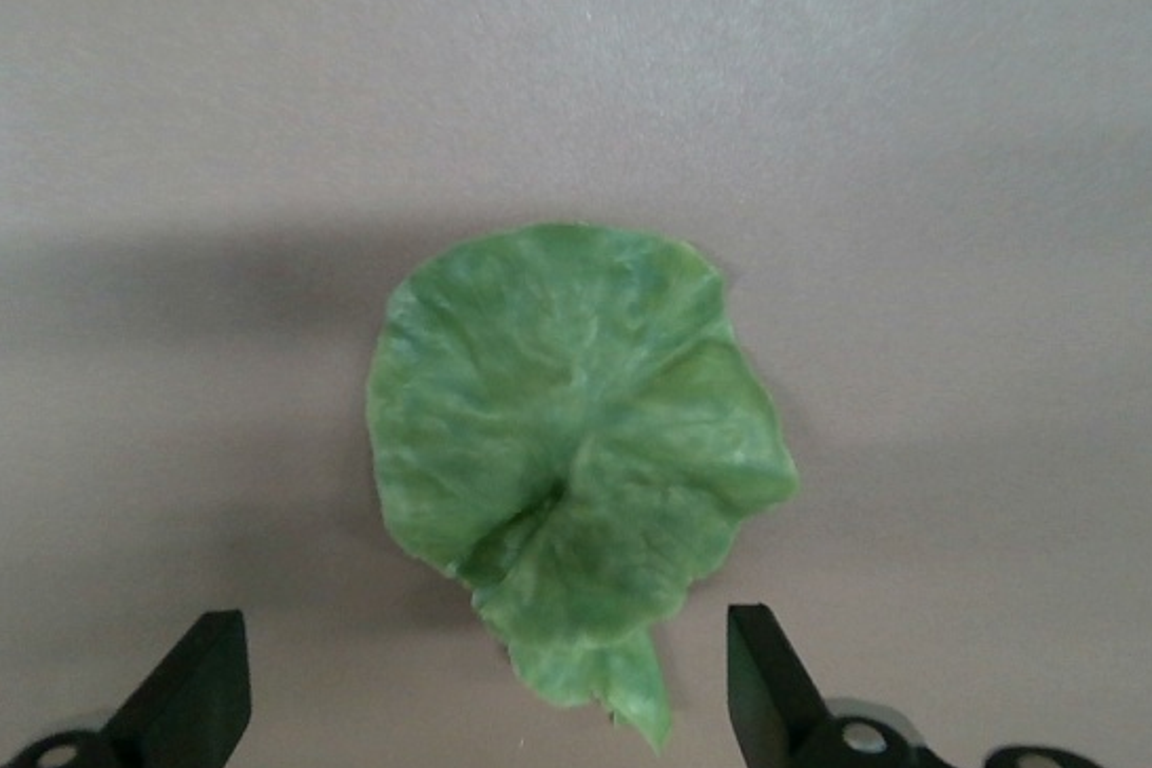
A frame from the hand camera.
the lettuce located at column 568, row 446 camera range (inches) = 8.4
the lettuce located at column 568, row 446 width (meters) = 0.108
